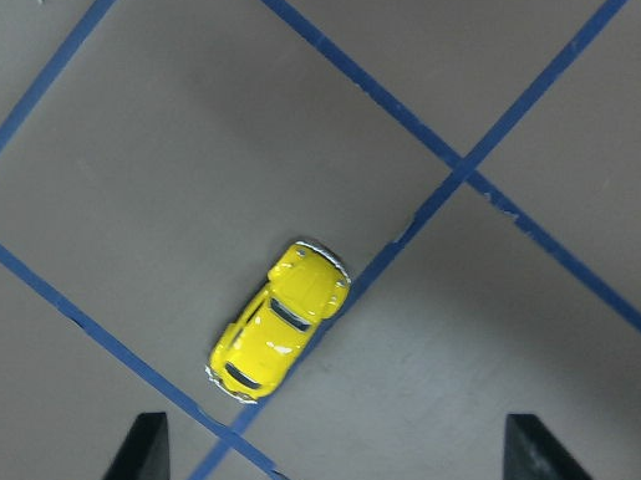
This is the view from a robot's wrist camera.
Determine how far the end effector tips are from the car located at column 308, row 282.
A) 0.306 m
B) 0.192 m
B)
